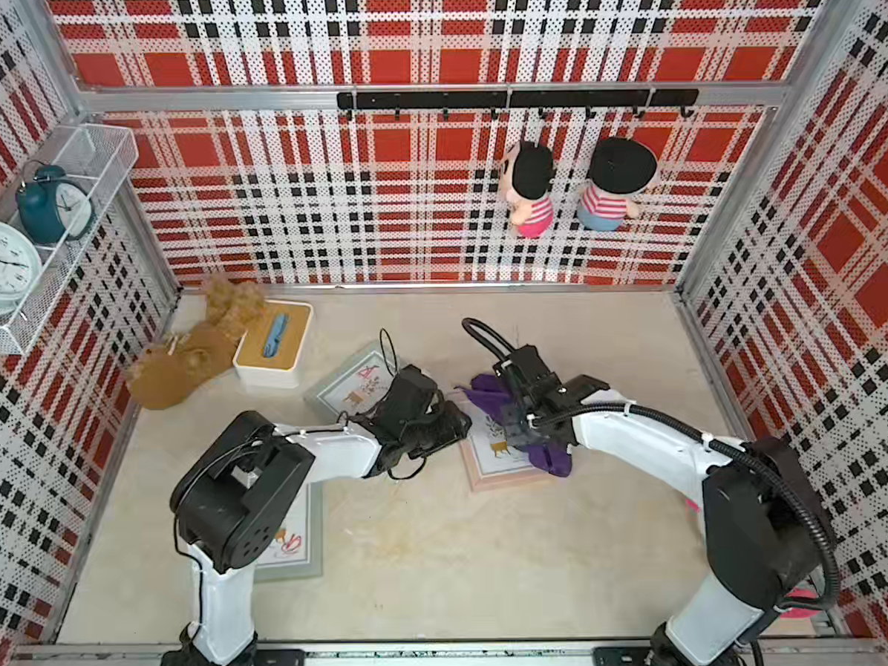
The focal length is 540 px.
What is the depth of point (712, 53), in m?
0.880
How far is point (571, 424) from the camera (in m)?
0.640
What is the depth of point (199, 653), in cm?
64.1
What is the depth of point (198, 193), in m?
1.089
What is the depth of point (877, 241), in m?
0.774
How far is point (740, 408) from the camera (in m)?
1.087
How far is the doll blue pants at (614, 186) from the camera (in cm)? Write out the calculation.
Edges: (595, 231), (633, 141)
Real span ≈ 16.5 cm
Span in the image = √((633 − 595)² + (231 − 141)²) = 98 px
Distance from the camera = focal length × real span ÷ span in the image = 540 × 16.5 ÷ 98 = 90.9 cm
